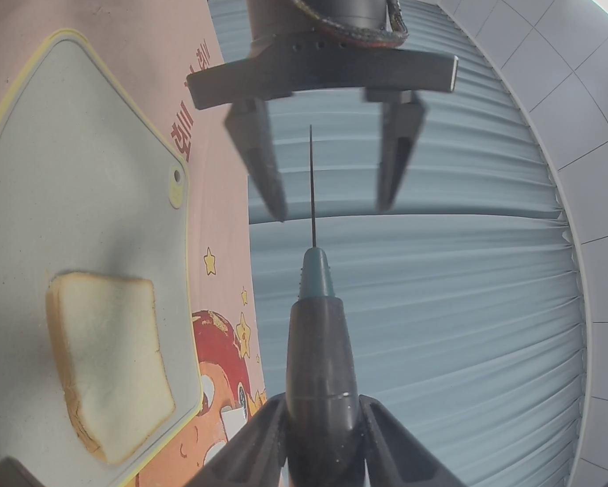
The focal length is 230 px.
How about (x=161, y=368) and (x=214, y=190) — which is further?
(x=214, y=190)

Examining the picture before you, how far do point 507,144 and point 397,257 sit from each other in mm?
1339

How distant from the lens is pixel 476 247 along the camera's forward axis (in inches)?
41.88

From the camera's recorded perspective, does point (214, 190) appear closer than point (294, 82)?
No

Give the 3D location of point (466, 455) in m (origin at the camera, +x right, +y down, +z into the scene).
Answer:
(0.870, 1.118, 0.714)

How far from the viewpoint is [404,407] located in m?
0.839

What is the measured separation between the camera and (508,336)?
3.002 feet

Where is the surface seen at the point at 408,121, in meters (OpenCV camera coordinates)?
(0.045, -0.057, 0.093)

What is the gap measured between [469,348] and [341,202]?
0.993 meters

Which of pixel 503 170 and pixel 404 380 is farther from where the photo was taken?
pixel 503 170

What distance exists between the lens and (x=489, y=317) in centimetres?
95.5

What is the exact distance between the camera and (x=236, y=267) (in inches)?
16.21

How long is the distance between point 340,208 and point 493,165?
1127mm

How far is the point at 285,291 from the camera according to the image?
3.308 feet

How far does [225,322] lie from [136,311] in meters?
0.202

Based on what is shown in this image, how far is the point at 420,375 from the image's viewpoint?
0.879 meters

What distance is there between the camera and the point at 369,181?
3.676 ft

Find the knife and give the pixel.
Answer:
(316, 339)
